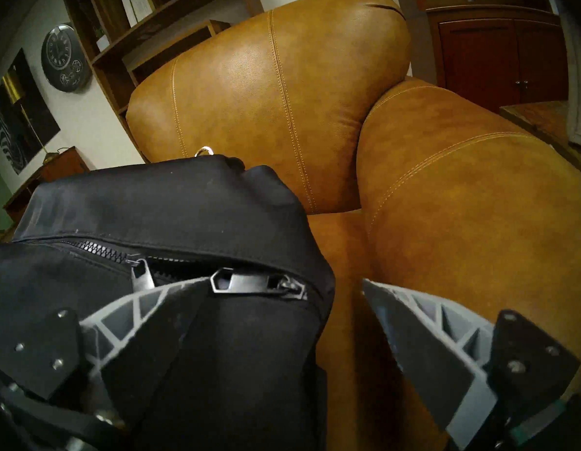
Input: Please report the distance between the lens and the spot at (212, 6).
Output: 1.172 m.
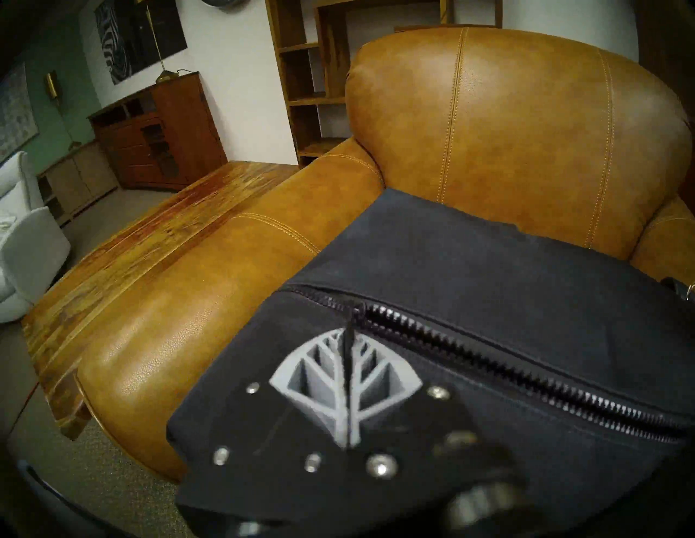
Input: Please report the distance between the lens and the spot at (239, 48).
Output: 1.600 m.
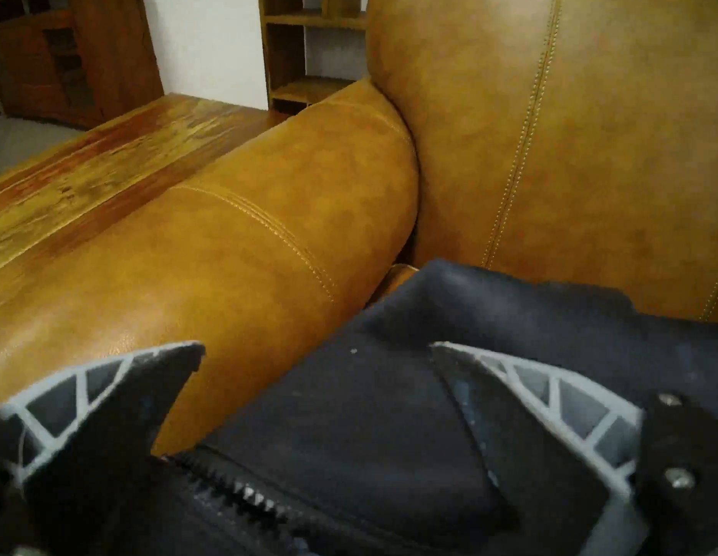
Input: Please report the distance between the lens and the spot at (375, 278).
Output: 0.443 m.
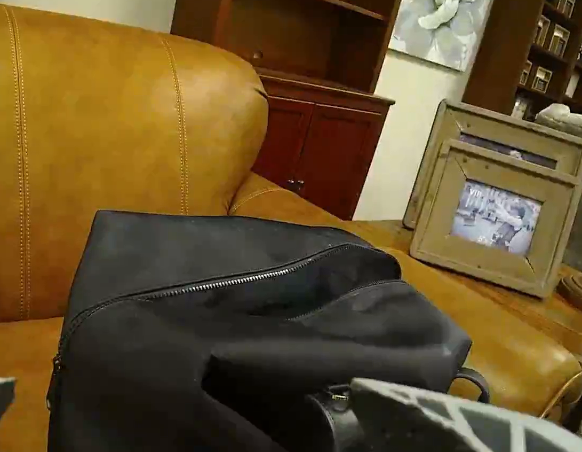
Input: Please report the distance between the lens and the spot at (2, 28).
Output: 0.727 m.
